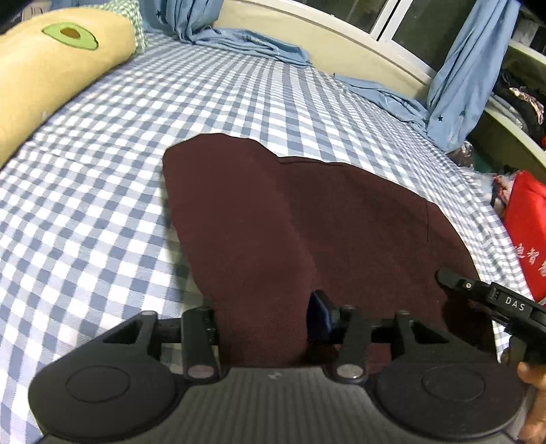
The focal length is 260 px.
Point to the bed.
(x=102, y=205)
